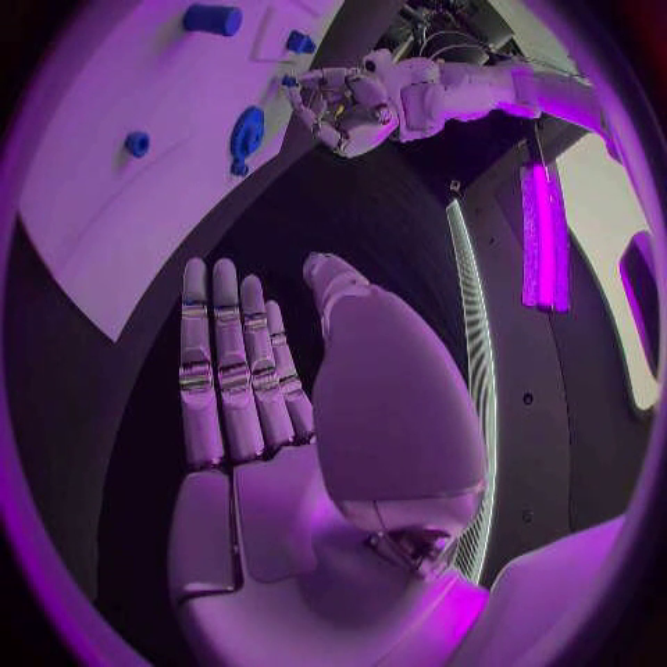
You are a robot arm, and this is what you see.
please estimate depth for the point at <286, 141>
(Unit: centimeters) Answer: 33.8 cm
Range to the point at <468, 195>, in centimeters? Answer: 211.1 cm
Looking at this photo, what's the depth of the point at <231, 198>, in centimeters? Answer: 27.3 cm
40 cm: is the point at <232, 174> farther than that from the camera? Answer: No
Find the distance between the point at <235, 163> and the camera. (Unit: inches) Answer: 7.7 in
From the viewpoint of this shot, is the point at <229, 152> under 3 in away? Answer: No
